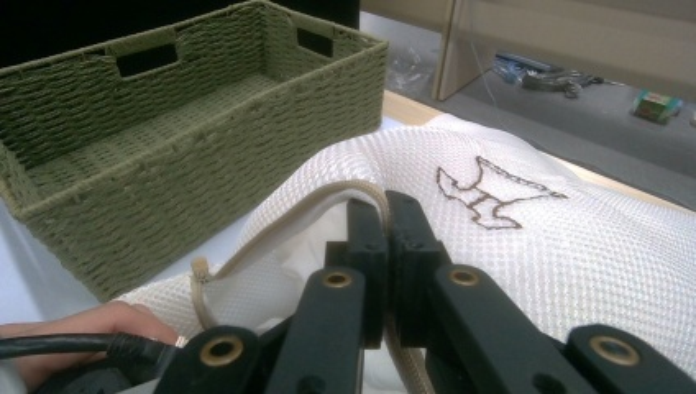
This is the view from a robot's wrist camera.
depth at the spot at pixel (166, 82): 0.490 m
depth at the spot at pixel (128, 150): 0.451 m
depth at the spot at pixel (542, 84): 1.969 m
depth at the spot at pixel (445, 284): 0.069 m
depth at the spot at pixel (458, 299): 0.065 m
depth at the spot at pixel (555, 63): 1.473 m
